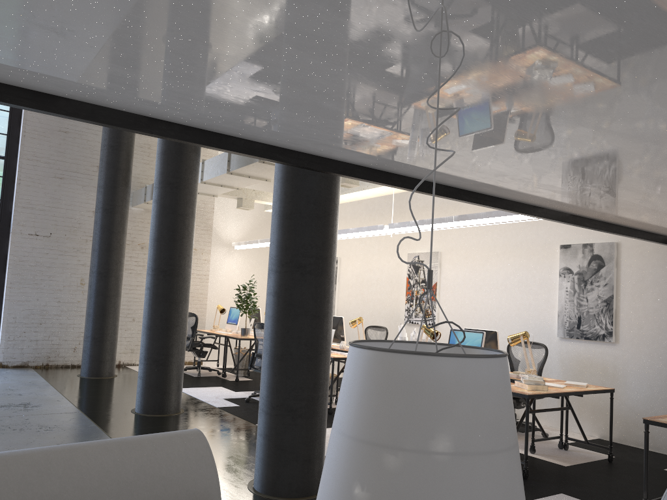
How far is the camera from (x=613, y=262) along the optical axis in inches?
269

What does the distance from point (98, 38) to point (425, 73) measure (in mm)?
1168

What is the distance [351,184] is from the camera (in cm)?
741

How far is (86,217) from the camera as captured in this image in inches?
415

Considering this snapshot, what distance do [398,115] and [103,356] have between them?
8.07 m

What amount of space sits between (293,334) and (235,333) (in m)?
6.40

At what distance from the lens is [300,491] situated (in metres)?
4.16

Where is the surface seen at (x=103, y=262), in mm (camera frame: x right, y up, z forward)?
(-3729, -51, 9354)

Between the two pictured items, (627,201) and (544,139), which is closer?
(544,139)

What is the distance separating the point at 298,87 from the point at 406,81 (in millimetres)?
443

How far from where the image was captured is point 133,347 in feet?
35.9

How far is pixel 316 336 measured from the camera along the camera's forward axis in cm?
427

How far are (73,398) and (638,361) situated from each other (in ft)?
22.6

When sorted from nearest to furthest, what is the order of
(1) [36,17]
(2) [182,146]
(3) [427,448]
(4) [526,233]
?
1. (3) [427,448]
2. (1) [36,17]
3. (2) [182,146]
4. (4) [526,233]

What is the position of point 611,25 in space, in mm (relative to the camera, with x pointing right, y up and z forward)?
(823, 693, 1711)

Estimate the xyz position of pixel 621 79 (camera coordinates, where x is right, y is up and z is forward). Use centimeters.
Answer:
(104, 65, 209)

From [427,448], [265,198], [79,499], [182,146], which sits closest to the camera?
[427,448]

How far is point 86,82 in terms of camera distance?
2442 mm

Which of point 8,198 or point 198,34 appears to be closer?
point 198,34

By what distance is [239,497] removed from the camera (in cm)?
411

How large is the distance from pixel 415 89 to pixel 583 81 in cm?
62

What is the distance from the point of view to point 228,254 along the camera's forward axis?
1213 cm
